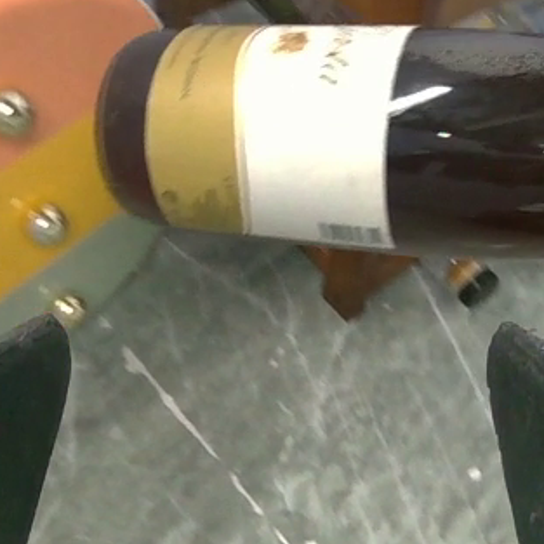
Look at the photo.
For someone opposite the camera, to bring the bottle at pixel (417,141) closer to the white tag at pixel (315,72), should I say move it to your right or left?
[A] right [B] left
A

Pushing the bottle at pixel (417,141) rightward: does that bring it nearer the image centre?
[A] yes [B] no
B

